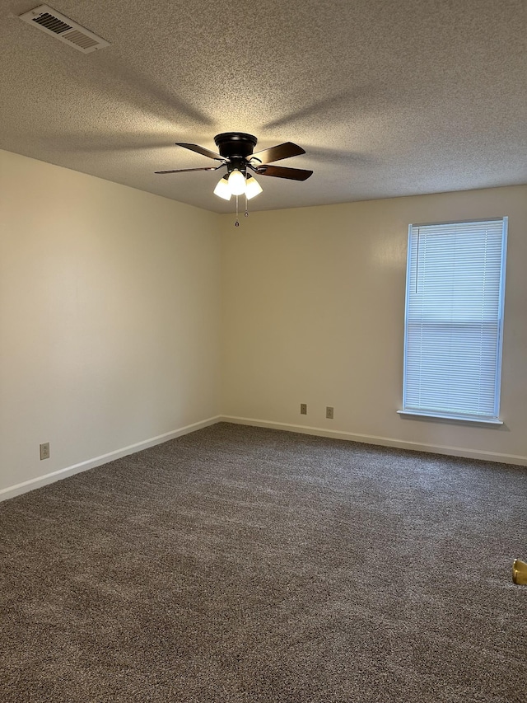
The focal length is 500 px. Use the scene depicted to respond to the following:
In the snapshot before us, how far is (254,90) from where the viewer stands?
2.34 metres

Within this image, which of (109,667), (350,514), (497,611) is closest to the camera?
(109,667)

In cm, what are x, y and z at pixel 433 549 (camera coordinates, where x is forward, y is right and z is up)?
(288, 97, -113)

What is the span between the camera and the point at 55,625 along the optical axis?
2158 mm

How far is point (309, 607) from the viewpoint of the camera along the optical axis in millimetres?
2314

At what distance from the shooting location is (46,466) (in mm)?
3812

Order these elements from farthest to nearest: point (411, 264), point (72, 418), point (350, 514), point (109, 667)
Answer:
1. point (411, 264)
2. point (72, 418)
3. point (350, 514)
4. point (109, 667)

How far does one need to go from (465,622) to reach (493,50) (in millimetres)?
2385

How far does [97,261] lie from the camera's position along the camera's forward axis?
416 centimetres

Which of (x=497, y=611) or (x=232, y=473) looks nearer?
(x=497, y=611)

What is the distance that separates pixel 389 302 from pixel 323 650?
11.1ft

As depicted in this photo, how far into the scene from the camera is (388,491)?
3734 millimetres

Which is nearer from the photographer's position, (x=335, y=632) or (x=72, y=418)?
(x=335, y=632)

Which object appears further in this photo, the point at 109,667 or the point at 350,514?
the point at 350,514

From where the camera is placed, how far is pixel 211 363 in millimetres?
5633

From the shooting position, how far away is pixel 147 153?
11.1ft

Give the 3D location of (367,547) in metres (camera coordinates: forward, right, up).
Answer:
(2.88, 0.60, -1.12)

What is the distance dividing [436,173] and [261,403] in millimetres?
2940

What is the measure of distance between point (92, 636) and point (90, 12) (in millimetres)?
2388

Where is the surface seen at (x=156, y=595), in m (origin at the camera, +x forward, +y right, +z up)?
(2.40, -0.51, -1.16)

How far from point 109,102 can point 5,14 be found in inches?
31.1

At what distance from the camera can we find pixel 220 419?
581cm

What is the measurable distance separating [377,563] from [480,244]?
296 cm
